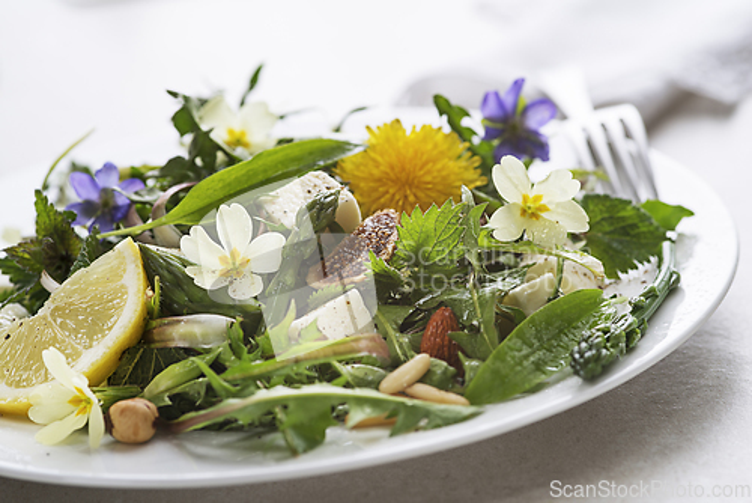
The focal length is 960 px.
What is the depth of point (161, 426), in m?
0.289
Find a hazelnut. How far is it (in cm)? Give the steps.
Position in the image: (133, 420)
Opposite edges: (112, 425), (158, 414)
Apparent size = sqrt((158 - 112)^2 + (425 - 414)^2) = 47 px
True size ≈ 1.4 cm
Depth = focal length * true size / apparent size = 960 * 1.4 / 47 = 28.6 cm
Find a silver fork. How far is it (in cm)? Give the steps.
Position in the image: (603, 136)
Opposite edges: (551, 71), (654, 198)
Apparent size = sqrt((654 - 551)^2 + (198 - 71)^2) = 164 px
True size ≈ 7.8 cm
Depth = focal length * true size / apparent size = 960 * 7.8 / 164 = 45.7 cm
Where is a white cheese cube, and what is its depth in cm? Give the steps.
Position in the image: (304, 195)
Opposite edges: (262, 198), (357, 204)
Apparent size = sqrt((357 - 262)^2 + (204 - 198)^2) = 95 px
True size ≈ 3.5 cm
Depth = focal length * true size / apparent size = 960 * 3.5 / 95 = 35.4 cm
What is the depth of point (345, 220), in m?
0.346
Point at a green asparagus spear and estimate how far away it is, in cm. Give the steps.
Position in the image: (624, 323)
Opposite edges: (579, 375), (674, 250)
Apparent size = sqrt((674 - 579)^2 + (375 - 250)^2) = 157 px
True size ≈ 4.7 cm
Depth = focal length * true size / apparent size = 960 * 4.7 / 157 = 28.7 cm
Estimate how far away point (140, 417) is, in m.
0.279
